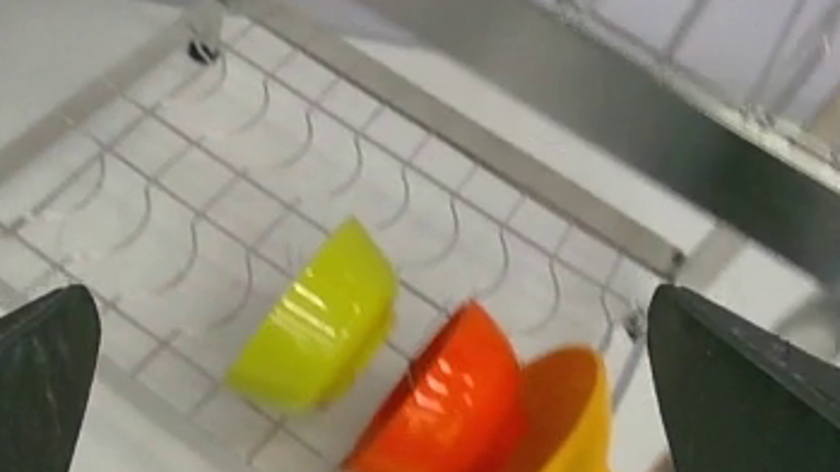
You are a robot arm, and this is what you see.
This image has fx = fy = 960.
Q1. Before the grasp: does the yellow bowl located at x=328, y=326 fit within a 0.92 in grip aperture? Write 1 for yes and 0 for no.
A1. 0

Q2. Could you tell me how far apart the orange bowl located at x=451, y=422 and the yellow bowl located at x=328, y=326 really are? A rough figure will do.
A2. 3 in

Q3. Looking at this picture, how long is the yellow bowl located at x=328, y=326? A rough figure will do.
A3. 4 in

